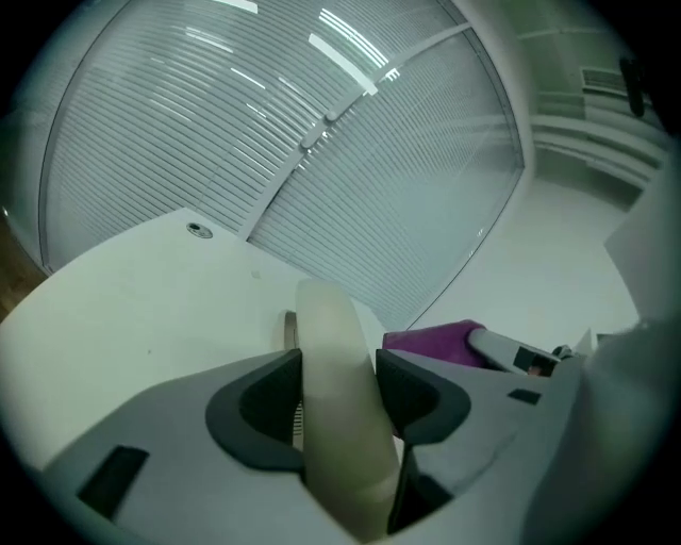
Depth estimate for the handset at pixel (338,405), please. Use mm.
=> It's about 72 mm away.
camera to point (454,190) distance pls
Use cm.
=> It's about 62.1 cm away.
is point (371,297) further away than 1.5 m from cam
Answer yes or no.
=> no
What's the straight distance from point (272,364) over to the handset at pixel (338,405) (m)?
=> Looks like 0.042 m.
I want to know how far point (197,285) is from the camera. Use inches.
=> The camera is 8.1 in from point (197,285).
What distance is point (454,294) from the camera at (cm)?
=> That's 89.2 cm.
